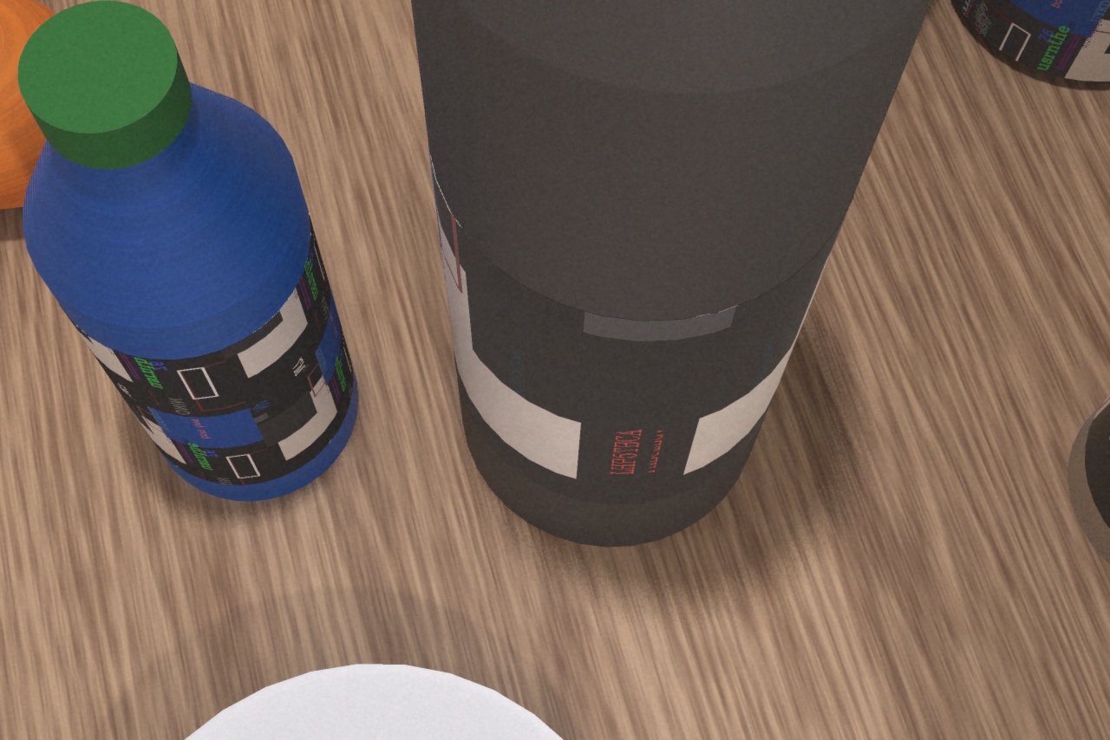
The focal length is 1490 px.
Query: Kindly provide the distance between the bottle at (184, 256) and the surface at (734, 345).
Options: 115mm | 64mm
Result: 115mm
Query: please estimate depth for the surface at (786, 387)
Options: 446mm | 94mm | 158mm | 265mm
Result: 446mm
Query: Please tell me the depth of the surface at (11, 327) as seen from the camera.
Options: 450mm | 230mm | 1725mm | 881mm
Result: 450mm
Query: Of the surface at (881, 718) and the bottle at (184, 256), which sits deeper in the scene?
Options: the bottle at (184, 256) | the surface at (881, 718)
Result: the surface at (881, 718)
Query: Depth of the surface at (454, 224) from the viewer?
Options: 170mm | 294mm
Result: 294mm
